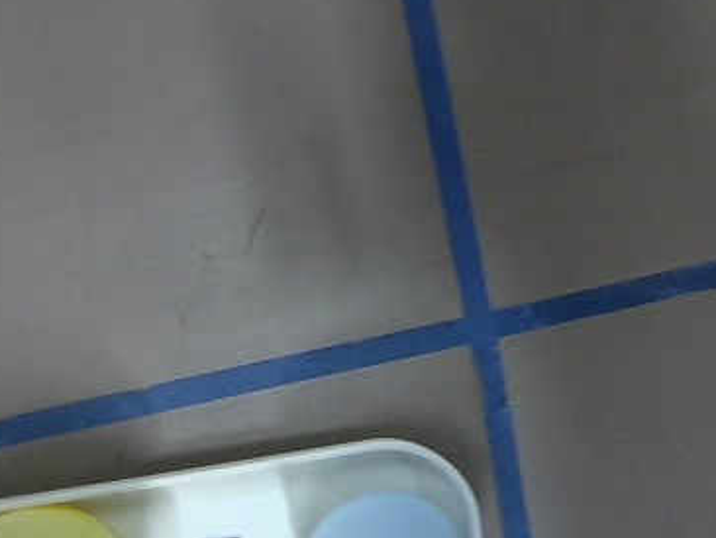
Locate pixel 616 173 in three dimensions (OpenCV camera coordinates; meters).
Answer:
(0.091, -0.033, 0.313)

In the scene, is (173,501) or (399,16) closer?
(399,16)

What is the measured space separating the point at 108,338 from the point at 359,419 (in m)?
0.090

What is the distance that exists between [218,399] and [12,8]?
0.146 metres

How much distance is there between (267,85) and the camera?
308 millimetres

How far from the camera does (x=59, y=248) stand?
31.6cm

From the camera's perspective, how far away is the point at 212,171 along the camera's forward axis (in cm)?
31.2

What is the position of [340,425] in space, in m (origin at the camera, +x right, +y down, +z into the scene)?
(-0.006, 0.055, 0.326)

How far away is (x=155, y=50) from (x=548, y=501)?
21.0cm

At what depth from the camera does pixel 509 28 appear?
0.306m

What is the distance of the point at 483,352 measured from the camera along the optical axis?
0.322 metres

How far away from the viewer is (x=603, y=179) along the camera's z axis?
0.314m

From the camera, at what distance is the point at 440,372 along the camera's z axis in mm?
323

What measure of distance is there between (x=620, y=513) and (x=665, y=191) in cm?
12.0

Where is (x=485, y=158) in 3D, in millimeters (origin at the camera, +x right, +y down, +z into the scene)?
(44, -39, 312)

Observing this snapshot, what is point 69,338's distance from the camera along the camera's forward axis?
32.0 centimetres

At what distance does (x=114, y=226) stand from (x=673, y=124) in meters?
0.196

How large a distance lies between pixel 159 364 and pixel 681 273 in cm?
18.6

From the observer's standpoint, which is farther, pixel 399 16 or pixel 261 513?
pixel 261 513

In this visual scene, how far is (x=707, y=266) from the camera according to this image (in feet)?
1.044

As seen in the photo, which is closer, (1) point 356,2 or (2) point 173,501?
(1) point 356,2
